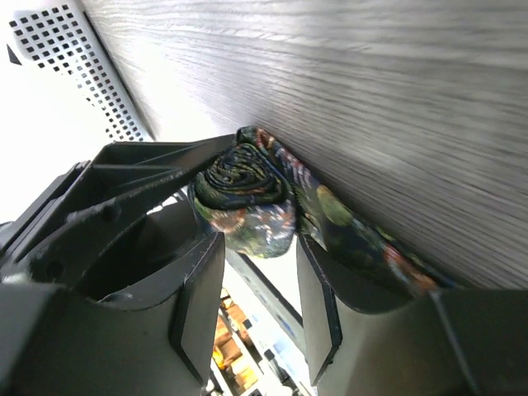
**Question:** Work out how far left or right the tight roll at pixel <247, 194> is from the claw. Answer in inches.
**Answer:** Left 0.2 inches.

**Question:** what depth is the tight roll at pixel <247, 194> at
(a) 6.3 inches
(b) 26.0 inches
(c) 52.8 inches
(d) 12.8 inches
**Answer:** (a) 6.3 inches

